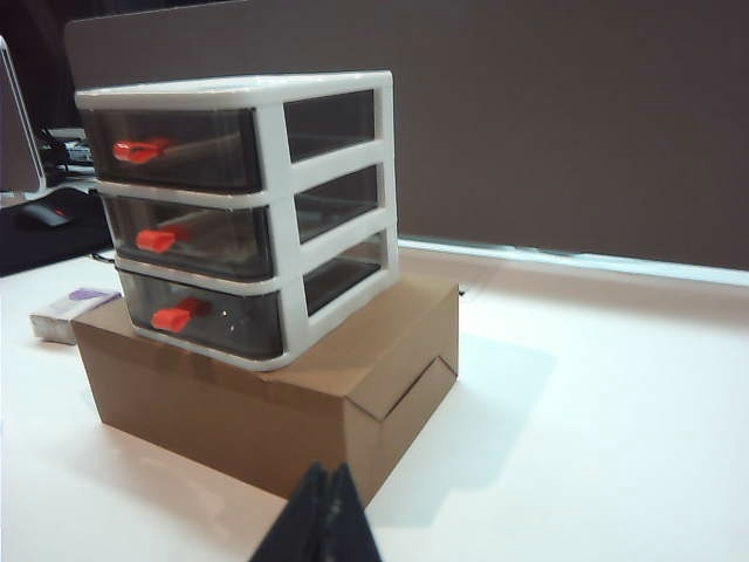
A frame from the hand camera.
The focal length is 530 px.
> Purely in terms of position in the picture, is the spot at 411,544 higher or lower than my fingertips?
The spot at 411,544 is lower in the picture.
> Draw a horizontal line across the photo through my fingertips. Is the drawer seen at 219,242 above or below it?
In the photo, the drawer seen at 219,242 is above the fingertips.
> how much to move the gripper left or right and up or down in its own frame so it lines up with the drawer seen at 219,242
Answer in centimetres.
In the gripper's frame, pointing the fingers straight at the drawer seen at 219,242 calls for a shift of 8.5 cm left and 5.6 cm down.
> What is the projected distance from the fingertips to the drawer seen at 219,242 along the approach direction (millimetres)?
Only counting the approach direction, the drawer seen at 219,242 is forward of the fingertip plane by 200 mm.
